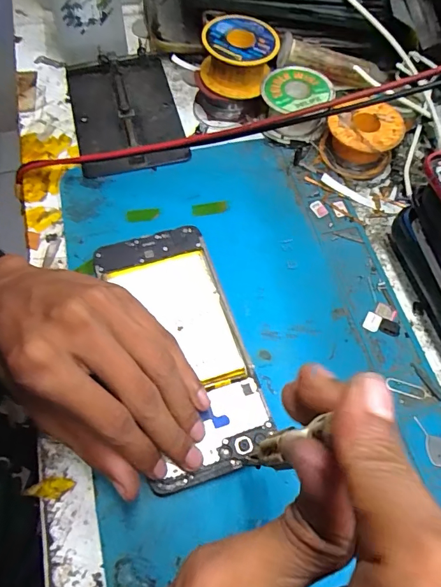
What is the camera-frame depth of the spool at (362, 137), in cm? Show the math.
Opposite edges: (320, 140), (402, 140)
Actual size parallel to the image plane ~ 6.1 cm
Size in the image = 402 - 320 = 82 px
Focal length ~ 420 px
Depth = focal length * actual size / size in the image = 420 * 6.1 / 82 = 31.2 cm
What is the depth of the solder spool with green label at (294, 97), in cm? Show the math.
Opposite edges: (289, 65), (289, 144)
Actual size parallel to the image plane ~ 6.1 cm
Size in the image = 144 - 65 = 79 px
Depth = focal length * actual size / size in the image = 420 * 6.1 / 79 = 32.4 cm
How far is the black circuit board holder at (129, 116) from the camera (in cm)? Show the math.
Opposite edges: (117, 58), (137, 170)
Actual size parallel to the image plane ~ 8.9 cm
Size in the image = sqrt((137 - 117)**2 + (170 - 58)**2) = 114 px
Depth = focal length * actual size / size in the image = 420 * 8.9 / 114 = 32.8 cm
